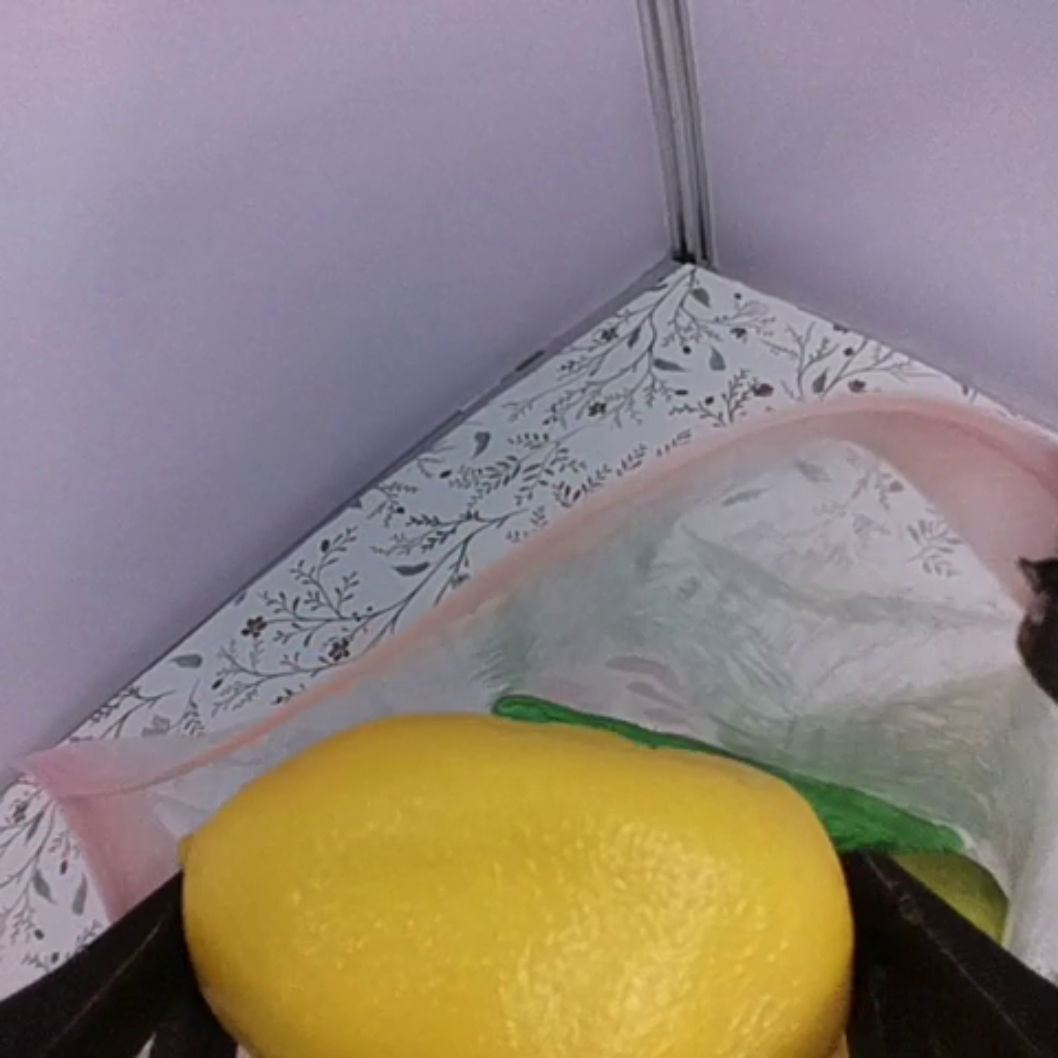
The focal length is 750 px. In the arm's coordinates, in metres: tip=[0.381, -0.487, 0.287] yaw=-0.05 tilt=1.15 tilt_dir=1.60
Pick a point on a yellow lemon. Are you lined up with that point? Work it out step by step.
Yellow lemon: pixel (441, 887)
Spot straight below the gripper: (542, 899)
Gap right in the picture ≈ -0.002 m
Gap up in the picture ≈ -0.006 m
Picture right, in the arm's axes = (cos(yaw), sin(yaw)) = (cos(-0.05), sin(-0.05)) = (0.999, -0.050)
Picture up, in the arm's axes = (-sin(yaw), cos(yaw)) = (0.050, 0.999)
Move = gap right · picture right + gap up · picture up = -0.002 · (0.999, -0.050) + (-0.006) · (0.050, 0.999) = (-0.002, -0.006) m
Goal = tip + move = (0.381, -0.487) + (-0.002, -0.006) = (0.379, -0.493) m
Length of the move = √((-0.002)² + (-0.006)²) = 0.006 m
Lined up (within 0.02 m)? 0.006 < 0.02, so yes
